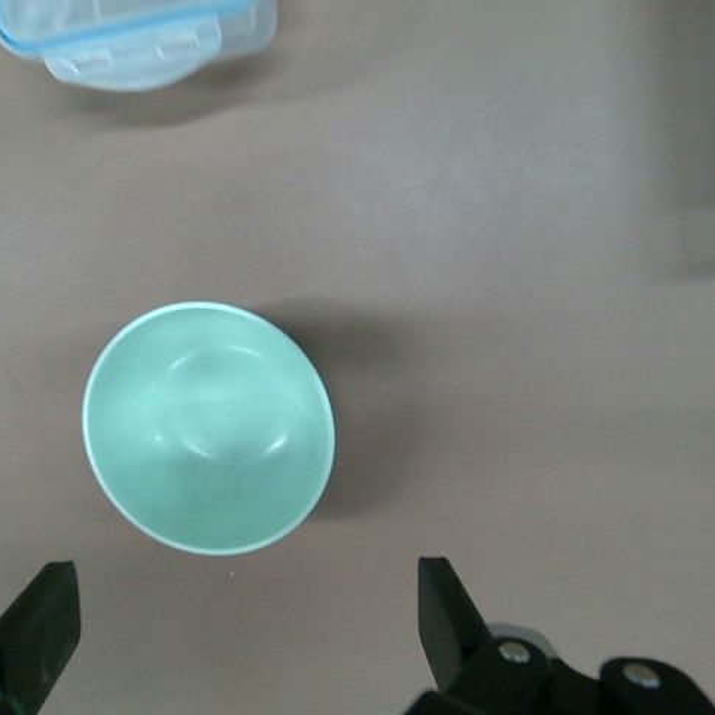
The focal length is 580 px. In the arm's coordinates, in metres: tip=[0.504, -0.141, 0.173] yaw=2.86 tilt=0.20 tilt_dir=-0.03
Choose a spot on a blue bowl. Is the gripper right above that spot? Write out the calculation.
Blue bowl: pixel (209, 416)
Where the gripper would land: (315, 430)
Offset right in the picture ≈ -0.069 m
Offset up in the picture ≈ -0.003 m
Picture right, in the arm's axes = (cos(yaw), sin(yaw)) = (cos(2.86), sin(2.86)) = (-0.961, 0.278)
Picture up, in the arm's axes = (-sin(yaw), cos(yaw)) = (-0.278, -0.961)
Move = offset right * picture right + offset up * picture up = -0.069 * (-0.961, 0.278) + (-0.003) * (-0.278, -0.961) = (0.067, -0.016) m
New position = tip + move = (0.504, -0.141) + (0.067, -0.016) = (0.571, -0.157) m
Distance to move = sqrt(0.067^2 + (-0.016)^2) = 0.069 m
Lined up (within 0.02 m)? 0.069 >= 0.02, so no
